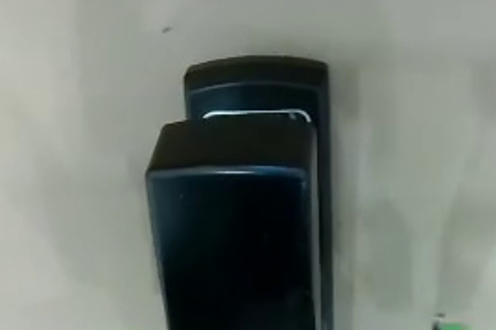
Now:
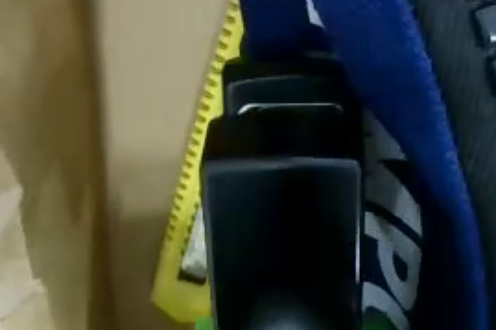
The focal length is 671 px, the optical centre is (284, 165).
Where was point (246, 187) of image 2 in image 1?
moved
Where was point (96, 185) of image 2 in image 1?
out of view
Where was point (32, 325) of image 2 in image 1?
out of view
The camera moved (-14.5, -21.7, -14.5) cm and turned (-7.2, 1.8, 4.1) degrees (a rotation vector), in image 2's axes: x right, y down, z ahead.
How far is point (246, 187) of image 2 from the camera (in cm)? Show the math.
In image 1: it moved, so can't triangulate
Estimated depth ≈ 10.8 cm
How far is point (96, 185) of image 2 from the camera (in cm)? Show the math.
In image 1: out of view, so can't triangulate
Estimated depth ≈ 20.9 cm
